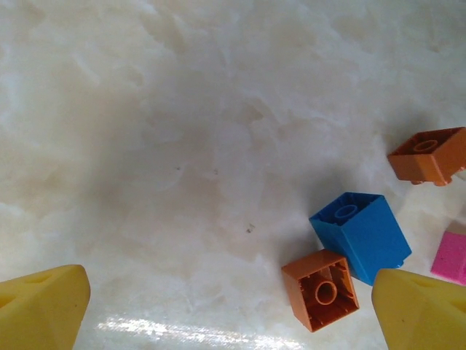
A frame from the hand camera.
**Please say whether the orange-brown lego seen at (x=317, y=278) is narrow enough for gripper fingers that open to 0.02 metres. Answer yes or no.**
No

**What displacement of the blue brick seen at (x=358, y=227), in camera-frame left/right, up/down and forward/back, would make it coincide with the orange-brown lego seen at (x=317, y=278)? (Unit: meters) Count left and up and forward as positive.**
0.019, -0.029, 0.008

